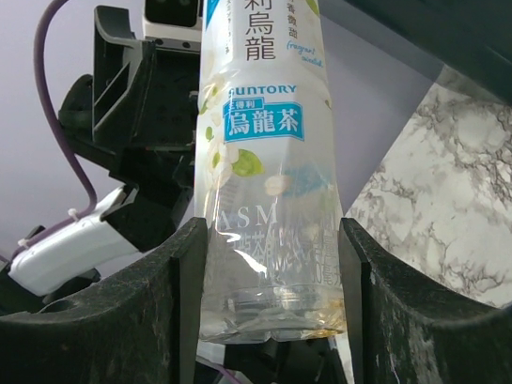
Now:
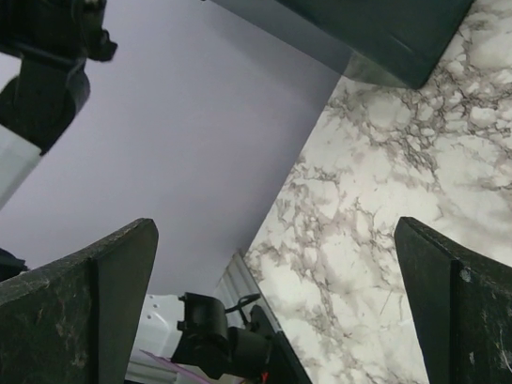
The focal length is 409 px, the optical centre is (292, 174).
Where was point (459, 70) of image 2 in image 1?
out of view
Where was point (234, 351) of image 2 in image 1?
[283, 364]
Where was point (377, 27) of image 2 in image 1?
[471, 37]
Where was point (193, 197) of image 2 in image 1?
hidden
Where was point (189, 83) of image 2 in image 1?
hidden
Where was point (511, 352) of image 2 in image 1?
on the gripper
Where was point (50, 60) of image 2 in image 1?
moved
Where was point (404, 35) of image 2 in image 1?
[505, 45]
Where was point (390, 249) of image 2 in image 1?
[459, 290]
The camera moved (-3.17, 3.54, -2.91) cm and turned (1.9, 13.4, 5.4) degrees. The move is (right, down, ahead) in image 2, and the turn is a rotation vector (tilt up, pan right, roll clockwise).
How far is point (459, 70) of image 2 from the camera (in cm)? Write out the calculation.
In image 1: out of view, so can't triangulate
Estimated depth ~ 50.2 cm
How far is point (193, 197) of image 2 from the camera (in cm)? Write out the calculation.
In image 1: hidden, so can't triangulate
Estimated depth ~ 79.3 cm
